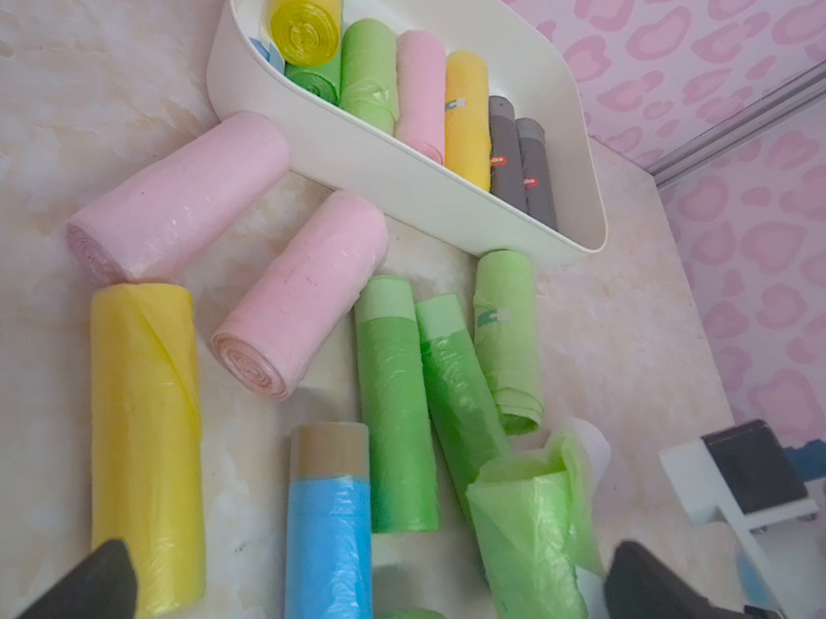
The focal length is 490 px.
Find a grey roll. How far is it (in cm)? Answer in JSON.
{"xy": [508, 179], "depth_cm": 44.1}
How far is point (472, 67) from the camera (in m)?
0.456
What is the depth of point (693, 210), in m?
0.781
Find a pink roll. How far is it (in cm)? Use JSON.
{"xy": [136, 236], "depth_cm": 22.9}
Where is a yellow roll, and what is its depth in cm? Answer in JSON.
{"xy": [146, 408], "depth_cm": 20.6}
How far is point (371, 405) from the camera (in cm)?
29.6
